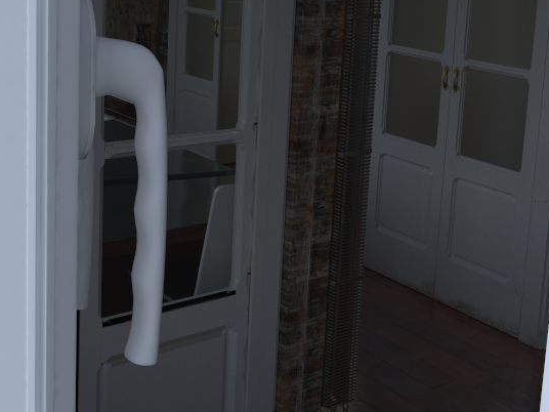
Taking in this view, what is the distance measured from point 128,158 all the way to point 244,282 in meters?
0.53

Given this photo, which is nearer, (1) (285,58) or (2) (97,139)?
(2) (97,139)

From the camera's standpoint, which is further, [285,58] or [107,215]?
[285,58]

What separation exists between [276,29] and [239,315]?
803 mm

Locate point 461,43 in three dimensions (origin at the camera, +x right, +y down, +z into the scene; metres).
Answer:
(0.85, -0.73, 4.04)

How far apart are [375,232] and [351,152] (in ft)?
6.98

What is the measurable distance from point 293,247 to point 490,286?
1.79 meters

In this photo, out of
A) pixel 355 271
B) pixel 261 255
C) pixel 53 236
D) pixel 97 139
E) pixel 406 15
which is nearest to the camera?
pixel 53 236

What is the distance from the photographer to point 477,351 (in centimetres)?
393

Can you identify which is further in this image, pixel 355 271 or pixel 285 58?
pixel 355 271

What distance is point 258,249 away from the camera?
8.40 feet

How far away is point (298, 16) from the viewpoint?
7.98 feet

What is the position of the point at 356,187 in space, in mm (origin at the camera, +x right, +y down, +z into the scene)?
(243, -56, 2676)

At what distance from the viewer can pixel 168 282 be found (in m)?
2.44

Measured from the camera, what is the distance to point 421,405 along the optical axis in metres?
3.49

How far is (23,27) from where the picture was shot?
38cm

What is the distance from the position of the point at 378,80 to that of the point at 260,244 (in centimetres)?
217

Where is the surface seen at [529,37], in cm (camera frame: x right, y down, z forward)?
(108, -71, 375)

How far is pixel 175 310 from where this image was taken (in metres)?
2.46

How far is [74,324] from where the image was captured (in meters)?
0.44

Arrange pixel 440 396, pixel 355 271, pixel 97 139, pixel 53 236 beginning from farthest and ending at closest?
1. pixel 440 396
2. pixel 355 271
3. pixel 97 139
4. pixel 53 236

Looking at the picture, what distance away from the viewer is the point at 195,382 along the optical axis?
2580 mm

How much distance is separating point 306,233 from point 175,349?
485 millimetres
